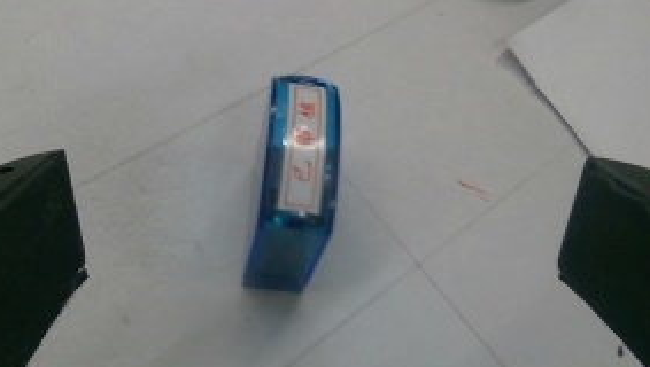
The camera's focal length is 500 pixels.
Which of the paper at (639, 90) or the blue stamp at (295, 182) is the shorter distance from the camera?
The blue stamp.
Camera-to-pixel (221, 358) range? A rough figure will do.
Pixel (221, 358) sits about 15 cm away.
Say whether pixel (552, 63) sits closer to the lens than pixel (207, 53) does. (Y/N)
N
